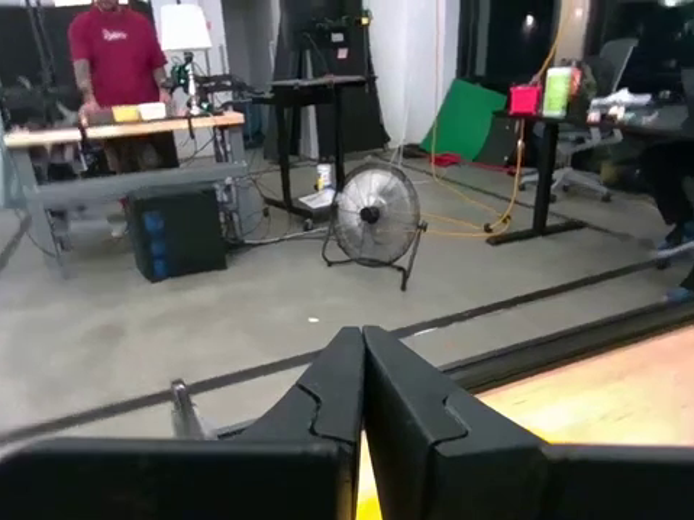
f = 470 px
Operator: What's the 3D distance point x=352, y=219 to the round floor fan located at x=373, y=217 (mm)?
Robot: Roughly 113 mm.
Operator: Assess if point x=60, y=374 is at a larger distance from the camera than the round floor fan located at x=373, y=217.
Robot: No
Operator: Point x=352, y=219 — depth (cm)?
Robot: Around 240.3 cm.
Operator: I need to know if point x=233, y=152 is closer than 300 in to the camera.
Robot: Yes
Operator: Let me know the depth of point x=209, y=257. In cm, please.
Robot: I'd estimate 256.0 cm.
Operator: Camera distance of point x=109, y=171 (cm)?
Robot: It's about 270.0 cm away.
